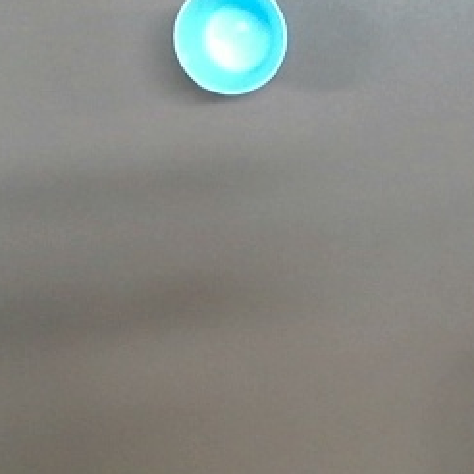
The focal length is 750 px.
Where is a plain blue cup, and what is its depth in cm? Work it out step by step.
Location: (230, 26)
Edges: (174, 36), (286, 36)
Size in the image = 286 - 174 = 112 px
True size ≈ 8.2 cm
Depth = focal length × true size / size in the image = 750 × 8.2 / 112 = 54.9 cm
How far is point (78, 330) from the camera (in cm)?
64.2
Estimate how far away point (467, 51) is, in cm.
58.8
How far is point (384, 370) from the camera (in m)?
0.65
